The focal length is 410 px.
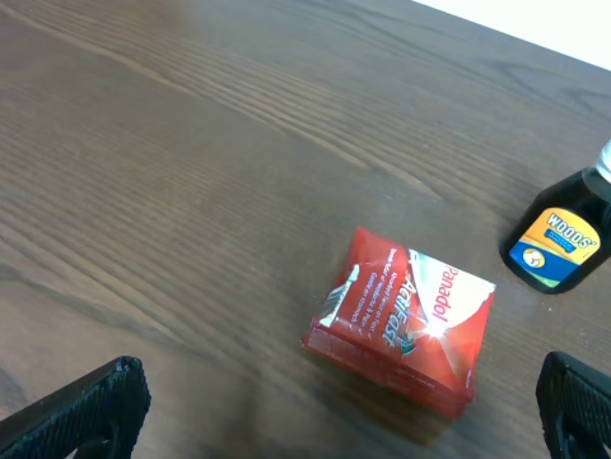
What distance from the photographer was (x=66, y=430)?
0.255ft

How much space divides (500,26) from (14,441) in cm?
61.2

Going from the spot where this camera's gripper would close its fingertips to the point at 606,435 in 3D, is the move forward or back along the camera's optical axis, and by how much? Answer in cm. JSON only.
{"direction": "back", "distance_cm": 3.3}

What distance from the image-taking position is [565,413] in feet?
0.24

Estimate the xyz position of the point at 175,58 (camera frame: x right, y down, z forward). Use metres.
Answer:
(-0.119, -0.157, 0.386)

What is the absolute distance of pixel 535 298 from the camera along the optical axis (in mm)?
259

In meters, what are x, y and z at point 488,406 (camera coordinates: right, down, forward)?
(0.098, 0.094, 0.213)

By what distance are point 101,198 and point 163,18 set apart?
249 mm

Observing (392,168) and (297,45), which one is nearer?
(392,168)

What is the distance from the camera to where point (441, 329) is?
202 millimetres

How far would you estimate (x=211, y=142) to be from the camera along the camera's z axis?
31.9 centimetres

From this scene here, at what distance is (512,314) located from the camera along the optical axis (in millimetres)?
250

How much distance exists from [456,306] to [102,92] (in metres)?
0.31

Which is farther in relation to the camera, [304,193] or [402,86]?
[402,86]

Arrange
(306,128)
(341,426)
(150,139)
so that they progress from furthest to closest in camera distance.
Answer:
(306,128) → (150,139) → (341,426)

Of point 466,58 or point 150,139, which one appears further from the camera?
point 466,58

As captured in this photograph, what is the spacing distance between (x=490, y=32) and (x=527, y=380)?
1.479 feet

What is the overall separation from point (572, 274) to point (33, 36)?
472 mm

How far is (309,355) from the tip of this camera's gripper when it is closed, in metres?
0.13

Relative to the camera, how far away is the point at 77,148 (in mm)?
300

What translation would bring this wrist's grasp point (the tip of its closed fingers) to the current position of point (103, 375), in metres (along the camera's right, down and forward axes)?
(-0.047, -0.003, -0.007)

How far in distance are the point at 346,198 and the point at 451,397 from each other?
0.501 feet

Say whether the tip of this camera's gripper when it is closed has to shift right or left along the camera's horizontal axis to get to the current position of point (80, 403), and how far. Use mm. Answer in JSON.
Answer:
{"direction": "left", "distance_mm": 48}

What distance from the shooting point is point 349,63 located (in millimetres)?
416

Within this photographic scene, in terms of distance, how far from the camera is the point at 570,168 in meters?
0.35

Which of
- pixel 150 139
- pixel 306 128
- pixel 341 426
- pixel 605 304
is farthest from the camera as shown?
pixel 306 128

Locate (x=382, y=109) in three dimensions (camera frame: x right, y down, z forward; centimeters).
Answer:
(7.0, -10.9, 37.1)
